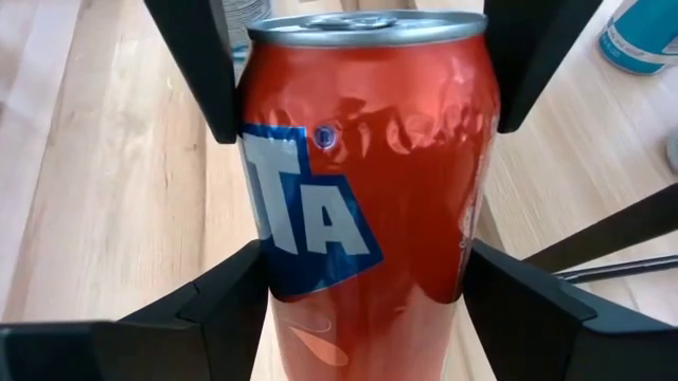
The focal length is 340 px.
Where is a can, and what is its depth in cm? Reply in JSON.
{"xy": [368, 89], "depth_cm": 6.1}
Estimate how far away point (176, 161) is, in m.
0.286
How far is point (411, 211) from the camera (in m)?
0.071
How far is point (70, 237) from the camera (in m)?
0.260
